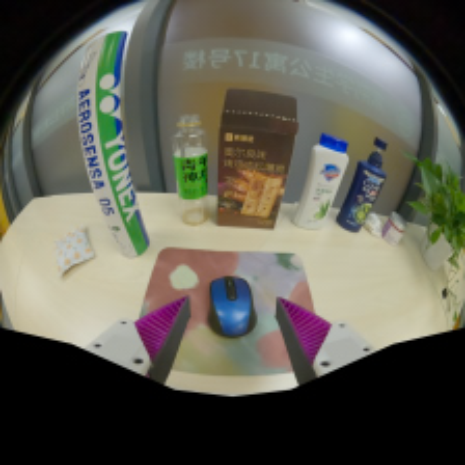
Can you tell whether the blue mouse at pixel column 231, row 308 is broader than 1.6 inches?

Yes

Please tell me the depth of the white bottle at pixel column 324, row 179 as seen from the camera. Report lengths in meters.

About 0.297 meters

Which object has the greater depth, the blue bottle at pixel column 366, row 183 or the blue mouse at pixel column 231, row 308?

The blue bottle

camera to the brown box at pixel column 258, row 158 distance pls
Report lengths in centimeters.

About 27.0 centimeters

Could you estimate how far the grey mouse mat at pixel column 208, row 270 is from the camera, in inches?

About 11.2 inches

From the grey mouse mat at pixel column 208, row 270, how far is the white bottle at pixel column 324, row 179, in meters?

About 0.263 meters

